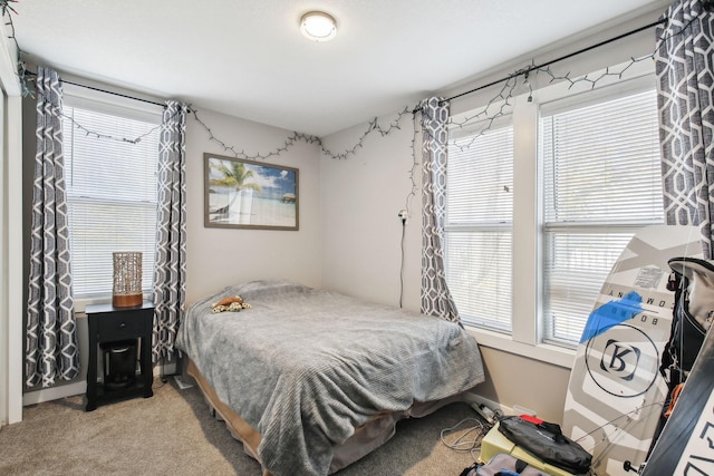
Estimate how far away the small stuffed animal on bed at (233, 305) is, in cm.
278.3
